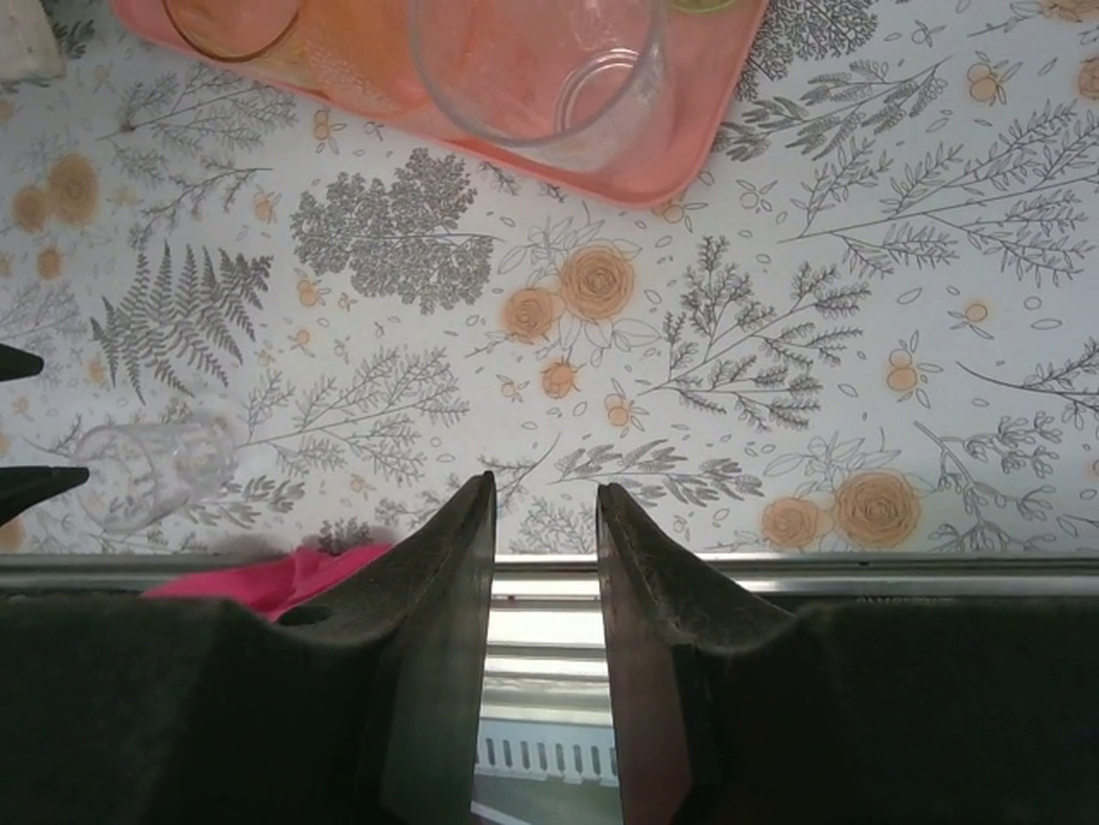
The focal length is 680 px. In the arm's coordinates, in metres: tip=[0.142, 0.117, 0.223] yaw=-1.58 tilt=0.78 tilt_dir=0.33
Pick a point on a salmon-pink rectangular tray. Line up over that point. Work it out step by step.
Salmon-pink rectangular tray: pixel (711, 42)
Going straight down, the gripper lands at: (678, 392)
Offset right in the picture ≈ 0.011 m
Offset up in the picture ≈ 0.170 m
Picture right, in the arm's axes = (cos(yaw), sin(yaw)) = (cos(-1.58), sin(-1.58)) = (-0.009, -1.000)
Picture up, in the arm's axes = (-sin(yaw), cos(yaw)) = (1.000, -0.009)
Move = offset right × picture right + offset up × picture up = 0.011 × (-0.009, -1.000) + 0.170 × (1.000, -0.009) = (0.170, -0.013) m
Goal = tip + move = (0.142, 0.117) + (0.170, -0.013) = (0.312, 0.104) m
Distance to move = √(0.170² + (-0.013)²) = 0.170 m
Lined up before moving (within 0.02 m)? 0.170 ≥ 0.02, so no
